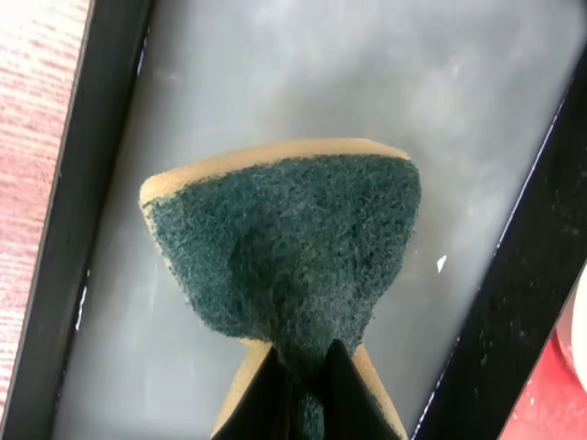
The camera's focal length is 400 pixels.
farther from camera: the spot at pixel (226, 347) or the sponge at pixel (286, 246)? The spot at pixel (226, 347).
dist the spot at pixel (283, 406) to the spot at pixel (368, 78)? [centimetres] 12.3 cm.
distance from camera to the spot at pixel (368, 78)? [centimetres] 15.3 cm.
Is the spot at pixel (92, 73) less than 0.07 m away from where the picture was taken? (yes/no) No.
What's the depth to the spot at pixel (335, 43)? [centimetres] 14.7 cm.
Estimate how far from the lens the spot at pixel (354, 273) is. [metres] 0.083 m.
